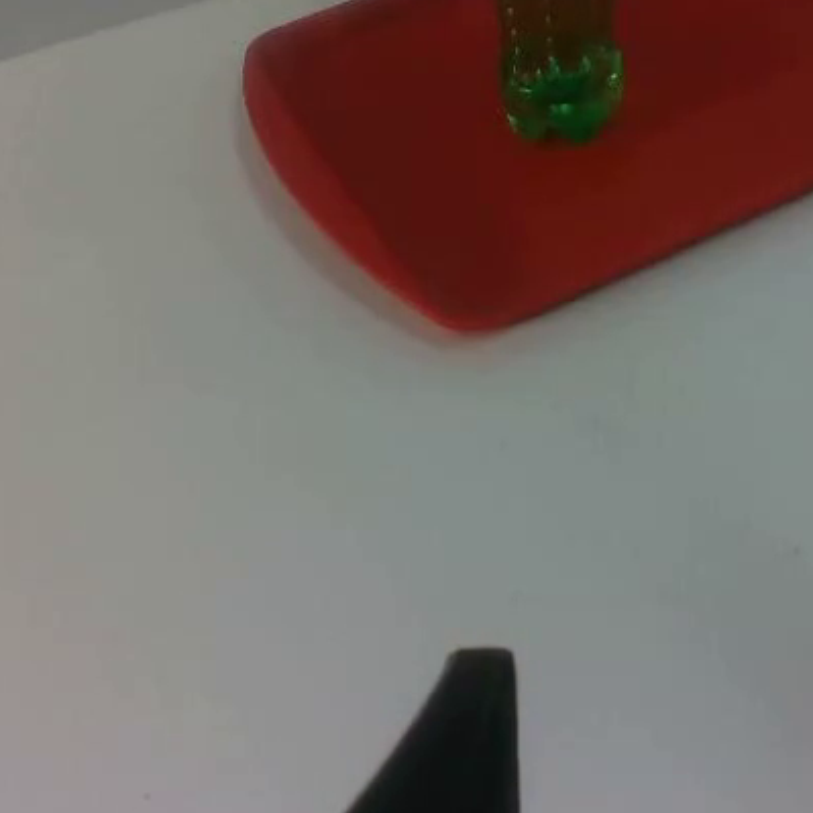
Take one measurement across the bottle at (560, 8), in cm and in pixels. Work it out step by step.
Real size ≈ 5.2 cm
Edge pixels: (498, 11), (612, 7)
Apparent size = √((612 − 498)² + (11 − 7)²) = 114 px
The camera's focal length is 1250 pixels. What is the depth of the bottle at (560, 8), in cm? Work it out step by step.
Depth = focal length × real size ÷ apparent size = 1250 × 5.2 ÷ 114 = 57.0 cm
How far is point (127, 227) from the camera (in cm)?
60.1
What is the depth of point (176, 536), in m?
0.48
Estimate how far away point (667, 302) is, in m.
0.55
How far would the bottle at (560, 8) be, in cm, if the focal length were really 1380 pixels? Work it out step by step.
Depth = focal length × real size ÷ apparent size = 1380 × 5.2 ÷ 114 = 62.9 cm
